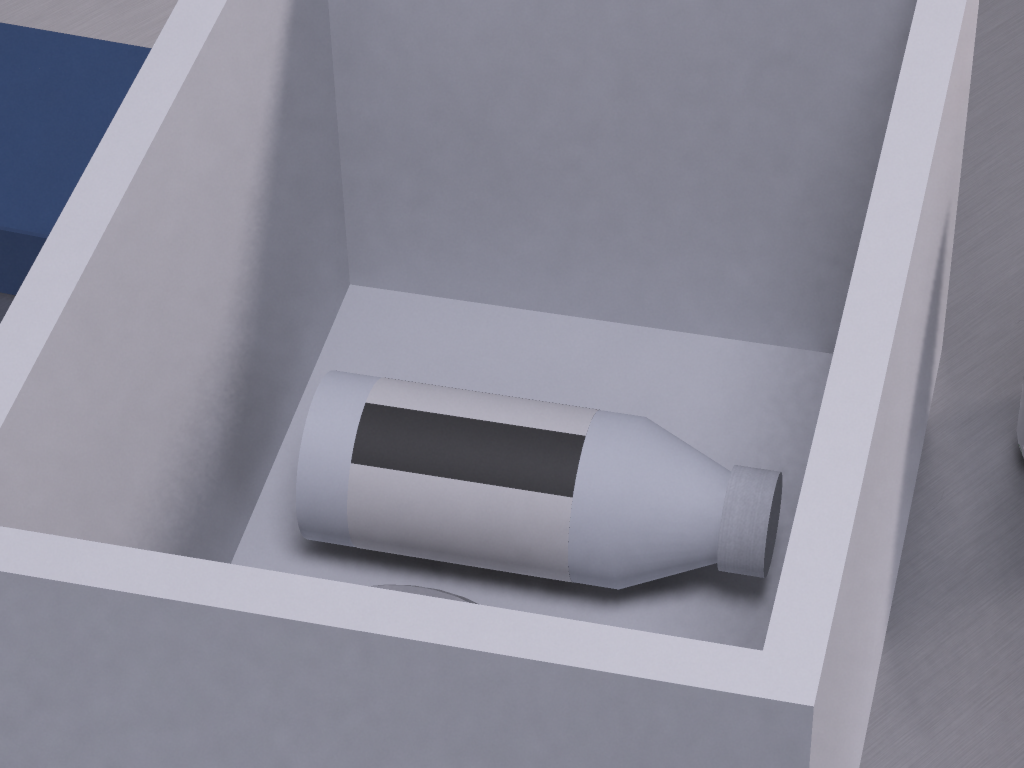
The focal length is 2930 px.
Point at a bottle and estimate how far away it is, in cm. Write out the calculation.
Position in the image: (523, 486)
Opposite edges: (300, 452), (777, 525)
Apparent size = √((777 − 300)² + (525 − 452)²) = 483 px
Physical size ≈ 13.4 cm
Depth = focal length × physical size / apparent size = 2930 × 13.4 / 483 = 81.3 cm
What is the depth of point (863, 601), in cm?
69.5
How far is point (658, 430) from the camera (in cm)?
81.7
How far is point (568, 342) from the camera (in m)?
0.911
